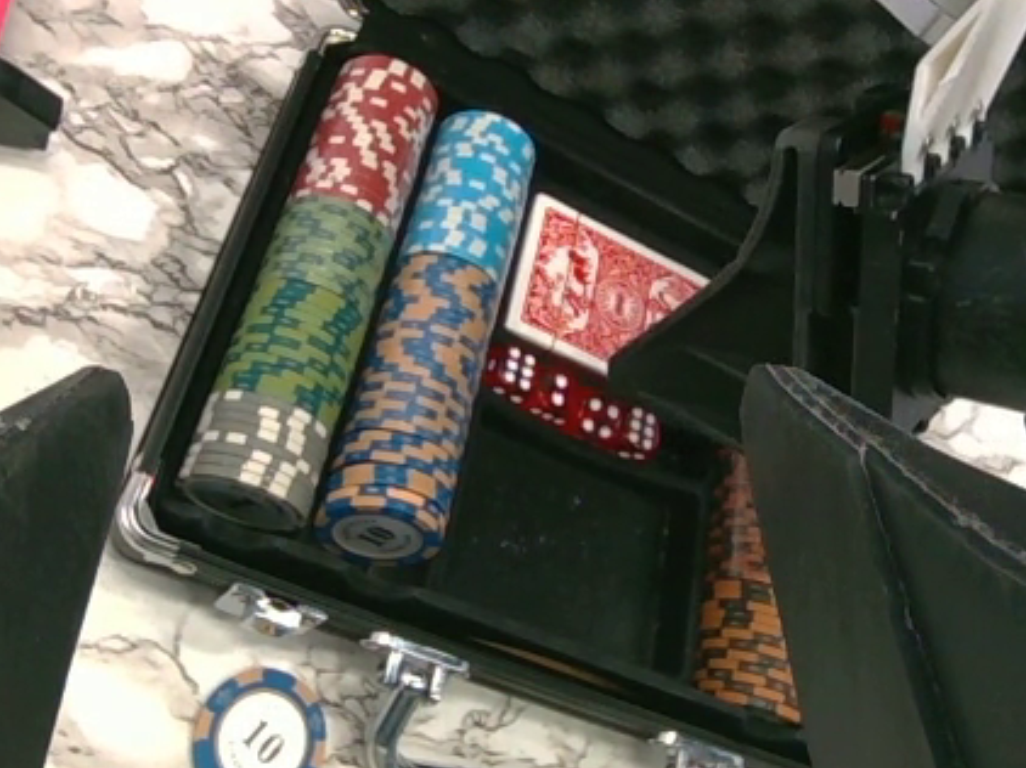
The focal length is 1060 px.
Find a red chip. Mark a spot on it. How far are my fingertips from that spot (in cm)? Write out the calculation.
Where the fingertips would meet: pixel (439, 391), depth ~ 14.9 cm
Red chip: pixel (370, 134), depth ~ 36.7 cm
Ahead = object depth - fingertip depth = 36.7 - 14.9 = 21.8 cm
Right of the fingertips ~ -3.5 cm
Down from the fingertips ~ -6.2 cm
Straight-line distance = sqrt(ahead**2 + right**2 + down**2) = sqrt(21.8**2 + (-3.5)**2 + (-6.2)**2) = 22.9 cm
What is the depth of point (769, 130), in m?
0.429
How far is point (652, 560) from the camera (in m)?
0.394
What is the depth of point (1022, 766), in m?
0.076
